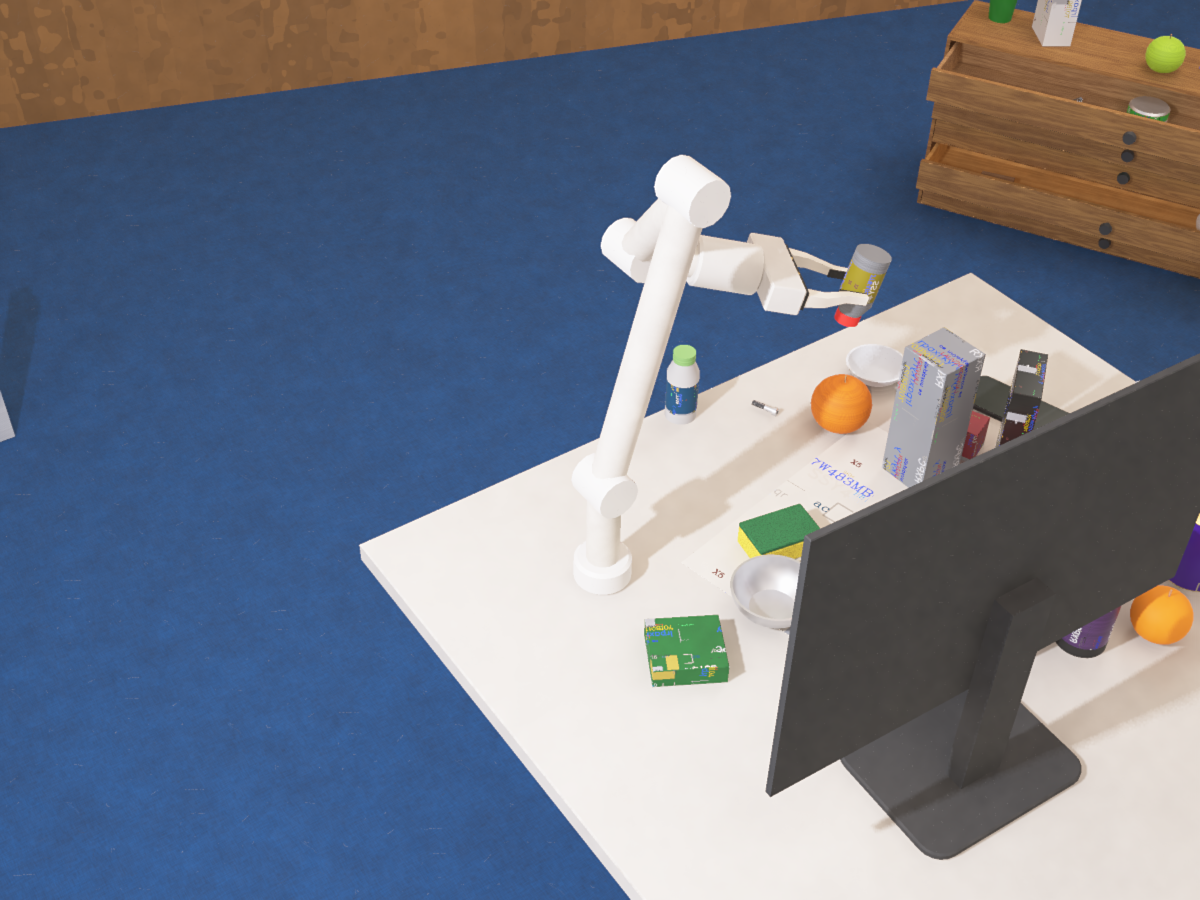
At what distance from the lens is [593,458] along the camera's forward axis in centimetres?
168.1

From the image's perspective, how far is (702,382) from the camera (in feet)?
9.912

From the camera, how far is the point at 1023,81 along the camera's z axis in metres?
3.284

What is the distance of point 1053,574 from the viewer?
1.429 meters

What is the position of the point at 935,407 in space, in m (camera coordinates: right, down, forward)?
(0.410, -0.052, 1.805)

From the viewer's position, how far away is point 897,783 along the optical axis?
61.18 inches

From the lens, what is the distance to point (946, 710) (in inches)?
64.09

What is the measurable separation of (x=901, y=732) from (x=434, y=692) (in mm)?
1005

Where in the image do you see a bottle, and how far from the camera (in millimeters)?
(682, 386), 1954 millimeters

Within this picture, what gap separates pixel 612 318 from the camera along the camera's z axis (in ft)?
10.433

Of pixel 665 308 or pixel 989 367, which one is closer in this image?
pixel 665 308

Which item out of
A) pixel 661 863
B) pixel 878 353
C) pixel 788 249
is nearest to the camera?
pixel 661 863

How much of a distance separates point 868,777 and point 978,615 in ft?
0.865

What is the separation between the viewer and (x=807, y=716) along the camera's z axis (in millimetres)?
1322

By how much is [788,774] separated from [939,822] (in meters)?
0.244

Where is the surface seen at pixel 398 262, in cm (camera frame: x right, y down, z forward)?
(-45.4, -42.2, 332.4)

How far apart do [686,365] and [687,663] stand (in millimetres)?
455

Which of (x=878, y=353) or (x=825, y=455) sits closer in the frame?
(x=825, y=455)
